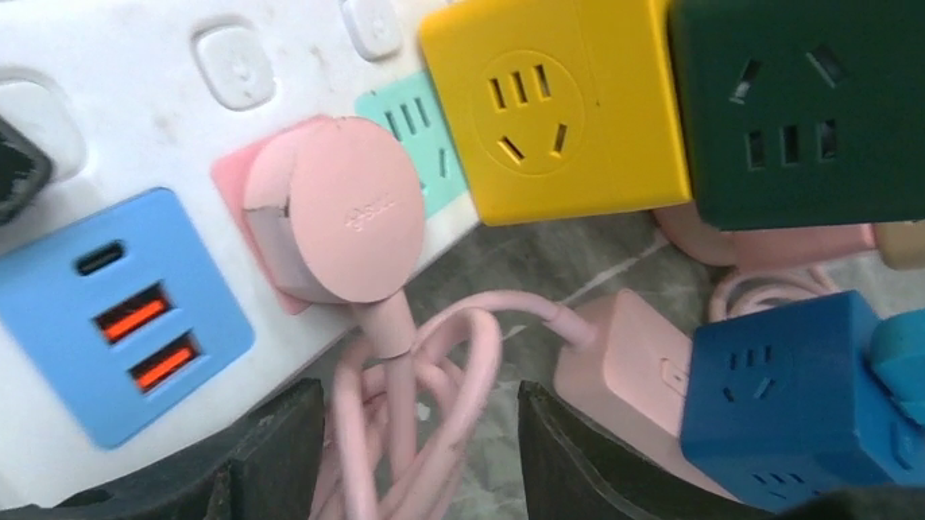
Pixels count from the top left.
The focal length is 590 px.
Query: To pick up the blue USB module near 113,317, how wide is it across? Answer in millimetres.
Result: ~34 millimetres.
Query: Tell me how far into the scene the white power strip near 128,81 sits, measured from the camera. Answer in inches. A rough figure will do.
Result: ~4 inches.
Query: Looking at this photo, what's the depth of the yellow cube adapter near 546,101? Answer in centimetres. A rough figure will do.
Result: ~14 centimetres.
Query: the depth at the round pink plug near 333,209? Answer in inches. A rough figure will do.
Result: ~4 inches.
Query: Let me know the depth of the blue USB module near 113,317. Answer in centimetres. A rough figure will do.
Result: ~10 centimetres.
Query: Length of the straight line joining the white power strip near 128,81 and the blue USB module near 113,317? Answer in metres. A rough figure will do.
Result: ~0.04 metres.
